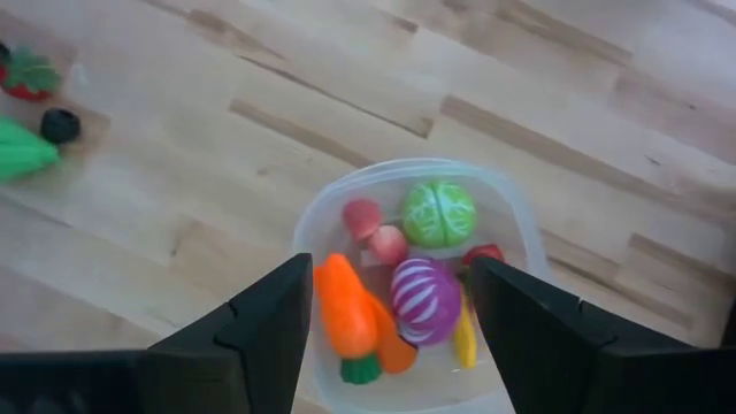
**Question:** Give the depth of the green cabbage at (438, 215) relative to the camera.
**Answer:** It's 24.8 cm away.

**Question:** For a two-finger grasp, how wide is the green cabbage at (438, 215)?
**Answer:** My estimate is 5.1 cm.

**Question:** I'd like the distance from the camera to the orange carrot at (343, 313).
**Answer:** Somewhere near 24.3 cm.

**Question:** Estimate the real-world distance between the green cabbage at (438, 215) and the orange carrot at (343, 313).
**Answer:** Estimated: 8.9 cm.

